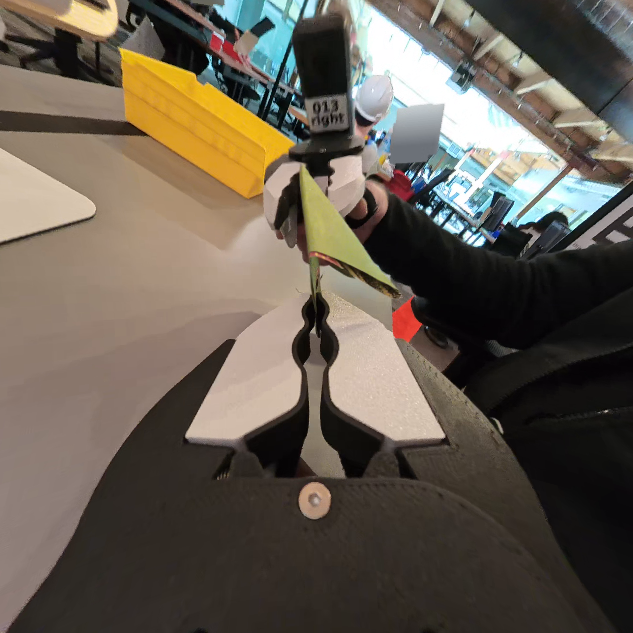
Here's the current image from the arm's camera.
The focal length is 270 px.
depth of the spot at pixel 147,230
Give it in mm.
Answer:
Around 324 millimeters
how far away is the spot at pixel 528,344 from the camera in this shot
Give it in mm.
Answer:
Around 402 millimeters
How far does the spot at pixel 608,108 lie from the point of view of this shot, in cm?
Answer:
Around 309.8 centimeters
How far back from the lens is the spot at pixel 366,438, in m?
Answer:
Around 0.064 meters
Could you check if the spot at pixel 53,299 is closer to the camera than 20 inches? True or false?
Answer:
True
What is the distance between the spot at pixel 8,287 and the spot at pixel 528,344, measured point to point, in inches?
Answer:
Around 23.3 inches
